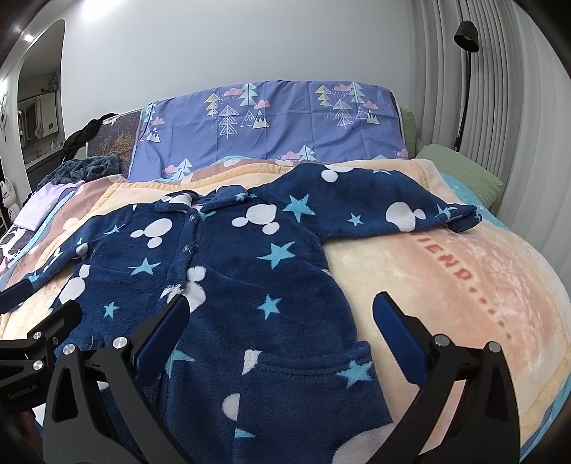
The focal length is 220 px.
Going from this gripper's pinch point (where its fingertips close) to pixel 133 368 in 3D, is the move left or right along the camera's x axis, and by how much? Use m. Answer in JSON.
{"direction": "left", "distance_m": 0.053}

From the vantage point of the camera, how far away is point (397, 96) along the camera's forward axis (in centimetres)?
114.0

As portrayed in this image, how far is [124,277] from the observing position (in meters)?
0.25

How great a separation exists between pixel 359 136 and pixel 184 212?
96.5 cm

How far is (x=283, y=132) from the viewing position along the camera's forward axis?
1.02 m

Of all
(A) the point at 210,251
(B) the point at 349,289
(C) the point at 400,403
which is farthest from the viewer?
(A) the point at 210,251

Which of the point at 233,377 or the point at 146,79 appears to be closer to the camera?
the point at 233,377

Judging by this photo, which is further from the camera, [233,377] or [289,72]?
[289,72]

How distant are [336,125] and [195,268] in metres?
1.04

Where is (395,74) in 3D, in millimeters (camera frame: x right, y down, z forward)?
(761, -1074, 1051)

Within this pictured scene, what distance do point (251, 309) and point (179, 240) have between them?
0.618 feet

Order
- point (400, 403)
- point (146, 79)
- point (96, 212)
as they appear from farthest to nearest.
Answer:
point (146, 79)
point (96, 212)
point (400, 403)

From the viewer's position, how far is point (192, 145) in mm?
996

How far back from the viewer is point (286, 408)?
0.436 ft

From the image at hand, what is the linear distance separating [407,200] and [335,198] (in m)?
0.14

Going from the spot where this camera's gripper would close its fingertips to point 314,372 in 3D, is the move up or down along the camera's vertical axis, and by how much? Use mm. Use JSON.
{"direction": "down", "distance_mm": 79}

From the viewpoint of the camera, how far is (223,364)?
16.9cm

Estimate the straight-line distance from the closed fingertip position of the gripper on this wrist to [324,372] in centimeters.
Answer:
8.7

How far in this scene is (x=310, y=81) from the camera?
3.253ft

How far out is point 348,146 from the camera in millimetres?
1012

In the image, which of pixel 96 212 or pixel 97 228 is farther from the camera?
pixel 96 212

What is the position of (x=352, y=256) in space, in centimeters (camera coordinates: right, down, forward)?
(9.8, 3.4, 29.7)

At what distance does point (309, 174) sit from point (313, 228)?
0.11 meters

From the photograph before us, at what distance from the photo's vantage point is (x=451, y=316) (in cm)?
18.7

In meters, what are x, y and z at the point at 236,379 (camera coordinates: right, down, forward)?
(-0.041, 0.128, 0.157)

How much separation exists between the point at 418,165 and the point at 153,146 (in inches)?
48.53

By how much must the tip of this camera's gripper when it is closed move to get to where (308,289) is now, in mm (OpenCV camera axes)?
(27, 24, 101)
